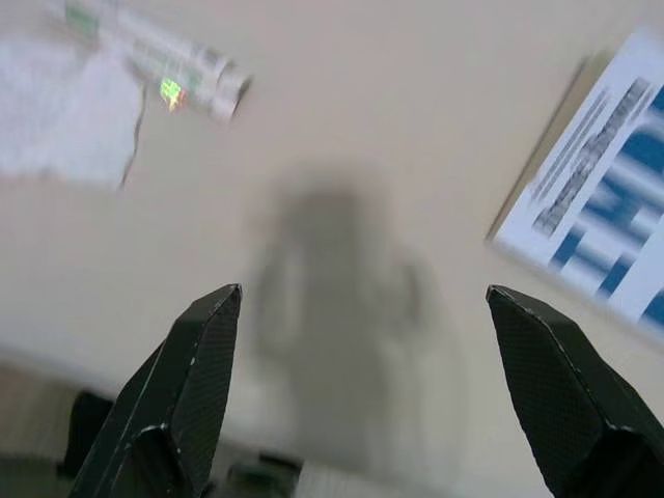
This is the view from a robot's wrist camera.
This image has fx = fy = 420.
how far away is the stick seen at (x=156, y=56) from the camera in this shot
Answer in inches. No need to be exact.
11 inches
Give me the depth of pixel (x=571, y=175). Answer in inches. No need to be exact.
10 inches
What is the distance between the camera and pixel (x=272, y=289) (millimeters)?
244 millimeters
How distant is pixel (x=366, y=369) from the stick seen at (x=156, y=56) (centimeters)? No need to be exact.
23 centimeters
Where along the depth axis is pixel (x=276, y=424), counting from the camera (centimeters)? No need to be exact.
23 centimeters
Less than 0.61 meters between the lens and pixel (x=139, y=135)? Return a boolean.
True
